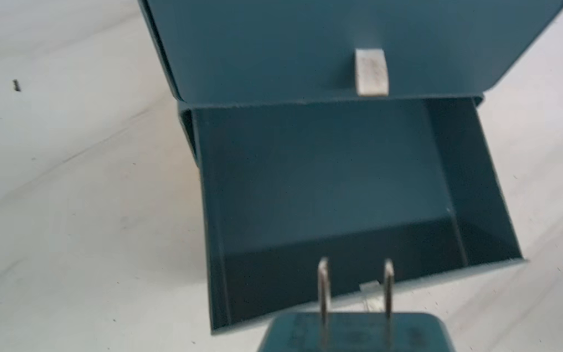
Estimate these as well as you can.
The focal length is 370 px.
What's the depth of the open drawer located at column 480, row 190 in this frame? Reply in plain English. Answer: It's 23.9 cm away.
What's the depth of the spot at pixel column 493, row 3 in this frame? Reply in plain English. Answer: It's 16.2 cm away.
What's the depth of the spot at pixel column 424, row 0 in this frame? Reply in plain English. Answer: It's 15.9 cm away.
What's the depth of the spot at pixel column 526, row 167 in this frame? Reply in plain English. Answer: It's 38.0 cm away.
